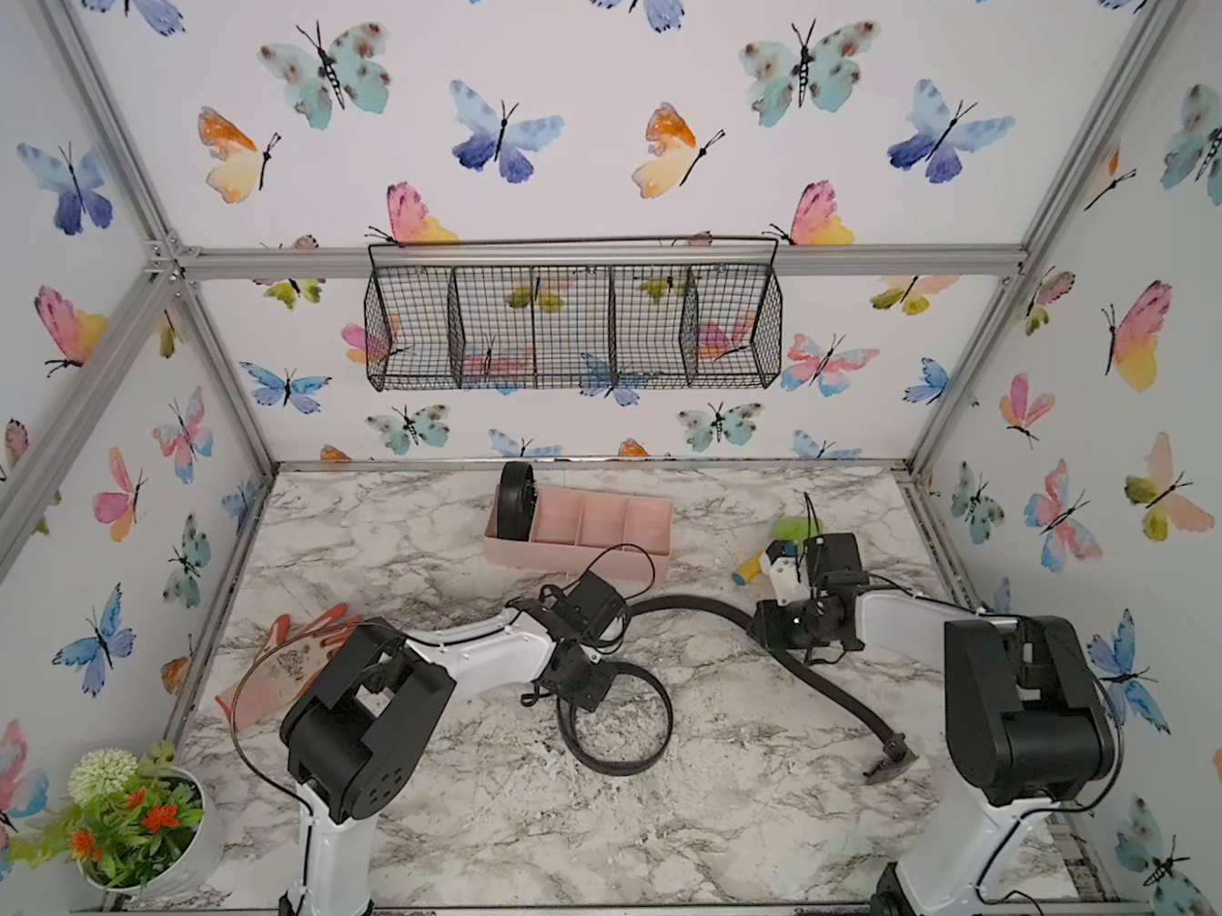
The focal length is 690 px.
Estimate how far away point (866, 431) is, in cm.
122.4
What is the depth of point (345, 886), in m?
0.61
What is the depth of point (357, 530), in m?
1.15
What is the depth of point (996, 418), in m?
1.04
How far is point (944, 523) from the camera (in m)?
1.21
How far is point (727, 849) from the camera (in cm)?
83.0
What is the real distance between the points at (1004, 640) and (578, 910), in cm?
53.8
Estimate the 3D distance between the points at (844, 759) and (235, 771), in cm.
79.3
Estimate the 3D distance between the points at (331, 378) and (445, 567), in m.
0.37
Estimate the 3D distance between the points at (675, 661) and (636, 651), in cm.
5.8
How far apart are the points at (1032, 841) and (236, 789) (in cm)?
98.8
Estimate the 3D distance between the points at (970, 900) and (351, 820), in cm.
54.9
